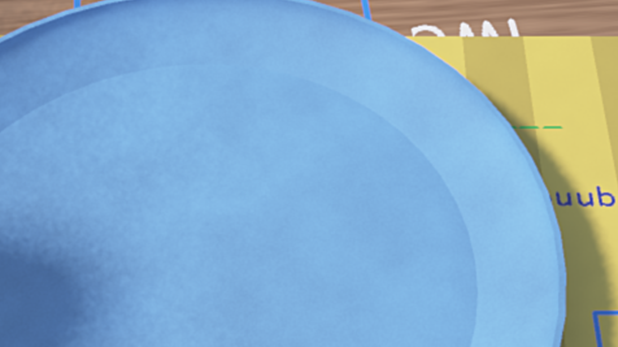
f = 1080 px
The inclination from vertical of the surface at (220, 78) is 90 deg.
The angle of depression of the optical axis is 52 deg.
